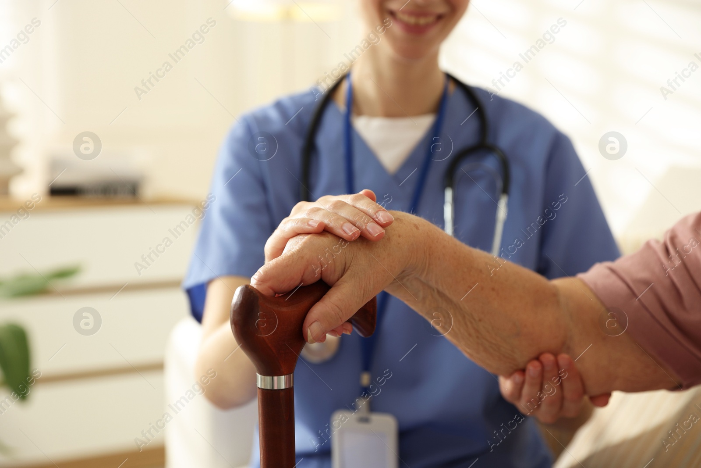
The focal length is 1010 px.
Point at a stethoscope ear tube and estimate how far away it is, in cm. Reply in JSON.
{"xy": [500, 223], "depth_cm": 111.5}
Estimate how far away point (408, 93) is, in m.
1.184
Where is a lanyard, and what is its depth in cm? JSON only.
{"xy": [413, 208], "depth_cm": 113.1}
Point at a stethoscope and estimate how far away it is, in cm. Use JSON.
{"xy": [417, 194], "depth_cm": 113.0}
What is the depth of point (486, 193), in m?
1.135
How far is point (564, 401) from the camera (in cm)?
101.5
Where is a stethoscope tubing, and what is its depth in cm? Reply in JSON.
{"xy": [448, 172], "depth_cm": 113.1}
